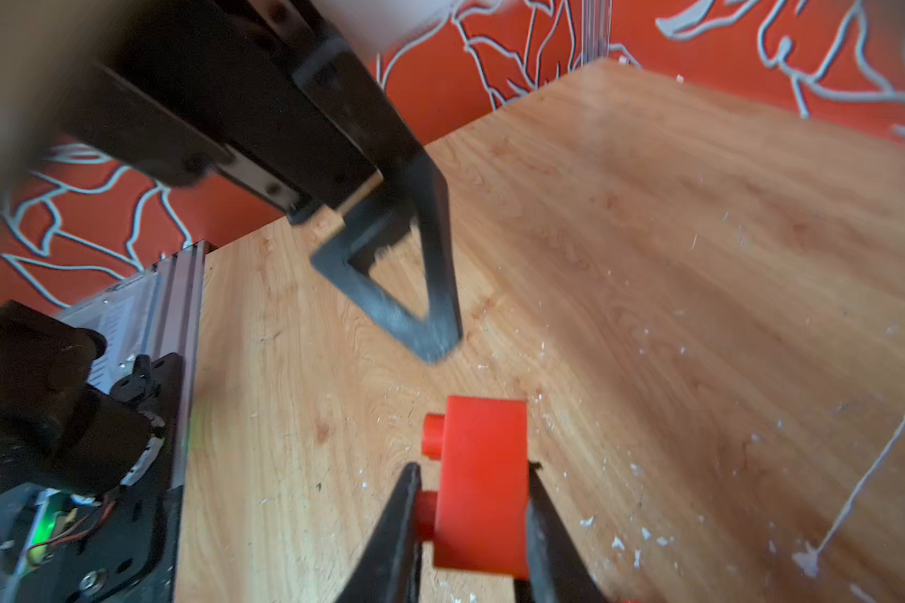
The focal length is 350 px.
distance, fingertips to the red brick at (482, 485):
1.8 cm
